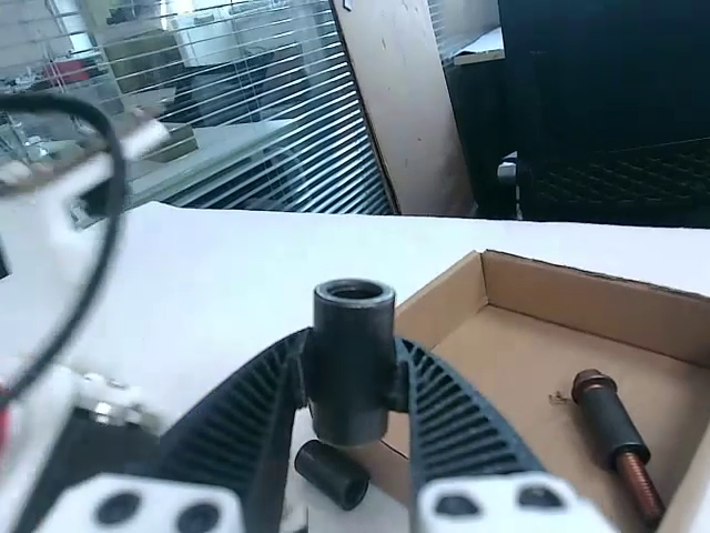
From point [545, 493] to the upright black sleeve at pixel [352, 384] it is 5 cm.
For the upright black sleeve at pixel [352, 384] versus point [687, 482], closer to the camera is the upright black sleeve at pixel [352, 384].
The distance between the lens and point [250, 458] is 9 cm.
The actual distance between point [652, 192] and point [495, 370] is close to 55 cm.
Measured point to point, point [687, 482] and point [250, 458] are 16 cm apart.
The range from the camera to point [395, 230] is 48 cm.
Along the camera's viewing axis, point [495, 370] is 29 cm out.
